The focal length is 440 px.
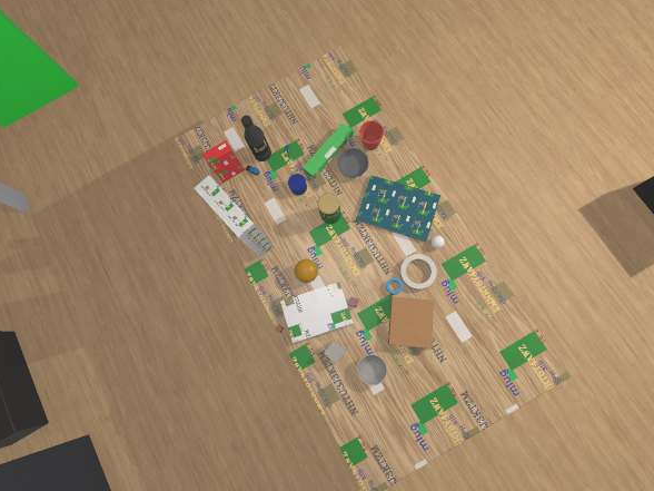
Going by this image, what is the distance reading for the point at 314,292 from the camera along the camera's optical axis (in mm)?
1348

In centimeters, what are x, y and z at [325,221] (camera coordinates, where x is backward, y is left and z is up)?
(-140.0, 0.6, 7.8)

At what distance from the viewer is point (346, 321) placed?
1.323 metres

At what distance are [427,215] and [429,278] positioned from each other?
202 mm

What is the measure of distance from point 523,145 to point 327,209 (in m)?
1.308

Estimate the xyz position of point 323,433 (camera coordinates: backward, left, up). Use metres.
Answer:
(-1.915, 0.018, -0.812)

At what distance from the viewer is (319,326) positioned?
132.4 cm

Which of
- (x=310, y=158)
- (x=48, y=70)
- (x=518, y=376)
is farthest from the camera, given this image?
(x=48, y=70)

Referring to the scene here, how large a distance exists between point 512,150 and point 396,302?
48.45 inches

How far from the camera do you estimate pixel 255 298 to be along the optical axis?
206.1cm

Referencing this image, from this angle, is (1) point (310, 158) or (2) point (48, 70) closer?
(1) point (310, 158)

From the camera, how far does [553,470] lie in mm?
1829

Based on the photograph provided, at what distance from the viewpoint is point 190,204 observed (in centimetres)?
218.5

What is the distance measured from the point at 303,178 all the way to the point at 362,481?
35.92 inches

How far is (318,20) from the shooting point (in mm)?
2366

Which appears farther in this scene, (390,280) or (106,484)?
(106,484)

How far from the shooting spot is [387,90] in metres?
2.248
